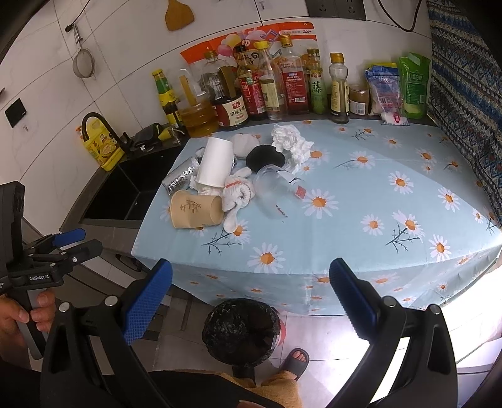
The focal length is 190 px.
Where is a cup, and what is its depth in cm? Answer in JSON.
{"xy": [216, 163], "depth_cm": 35.1}
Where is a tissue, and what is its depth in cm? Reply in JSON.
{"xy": [286, 136], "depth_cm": 39.8}
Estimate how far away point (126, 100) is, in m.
0.592
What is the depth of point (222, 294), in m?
0.566
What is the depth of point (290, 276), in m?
0.266
